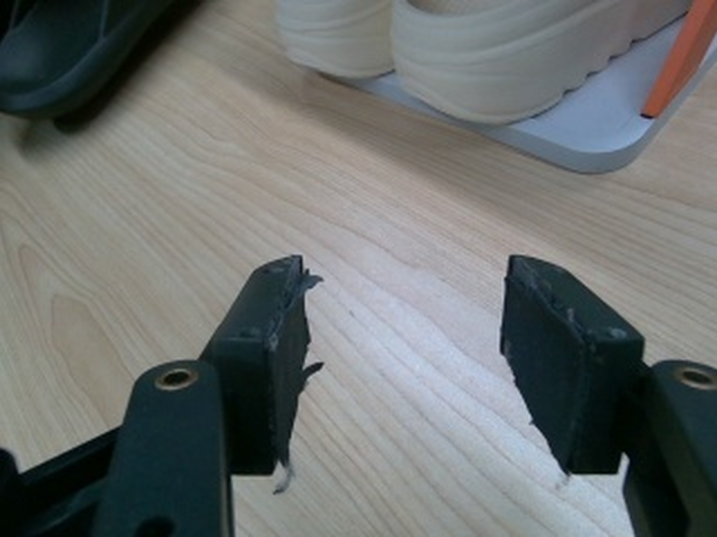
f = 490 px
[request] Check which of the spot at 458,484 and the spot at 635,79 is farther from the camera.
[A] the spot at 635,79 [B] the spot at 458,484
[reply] [A]
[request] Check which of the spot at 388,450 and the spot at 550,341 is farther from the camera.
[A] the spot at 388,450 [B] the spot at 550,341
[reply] [A]
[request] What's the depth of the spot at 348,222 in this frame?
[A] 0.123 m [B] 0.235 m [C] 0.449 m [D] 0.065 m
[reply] [B]
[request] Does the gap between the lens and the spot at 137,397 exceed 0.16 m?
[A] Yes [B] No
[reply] [B]
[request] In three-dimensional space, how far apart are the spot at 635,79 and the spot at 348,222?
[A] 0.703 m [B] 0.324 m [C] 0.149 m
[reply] [C]
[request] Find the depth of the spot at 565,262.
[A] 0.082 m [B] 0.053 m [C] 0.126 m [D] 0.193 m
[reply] [D]
